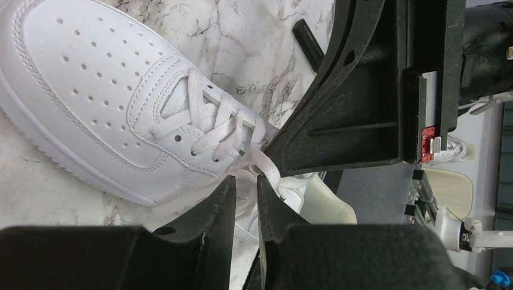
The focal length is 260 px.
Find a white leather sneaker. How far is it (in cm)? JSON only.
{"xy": [112, 103], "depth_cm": 14.0}
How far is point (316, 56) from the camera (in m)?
0.360
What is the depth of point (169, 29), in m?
0.221
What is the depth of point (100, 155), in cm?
15.1
